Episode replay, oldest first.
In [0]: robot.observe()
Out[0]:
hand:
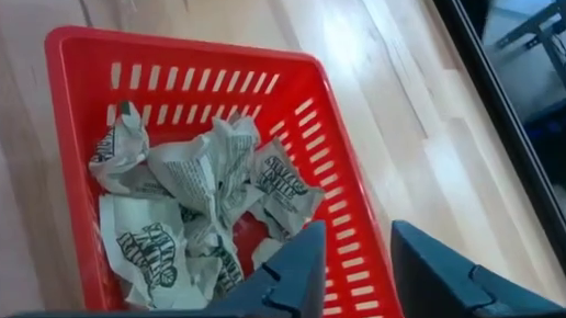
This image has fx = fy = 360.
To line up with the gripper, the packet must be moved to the right in this image.
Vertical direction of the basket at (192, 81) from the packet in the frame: up
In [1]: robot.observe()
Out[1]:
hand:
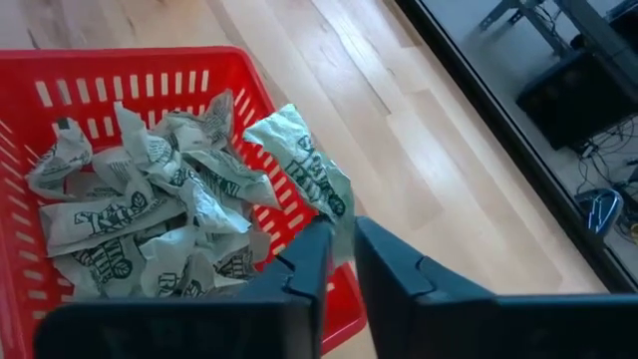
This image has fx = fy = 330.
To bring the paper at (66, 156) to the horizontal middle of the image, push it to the right.
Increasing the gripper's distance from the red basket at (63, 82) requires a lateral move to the right.
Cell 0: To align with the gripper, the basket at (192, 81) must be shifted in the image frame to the right.
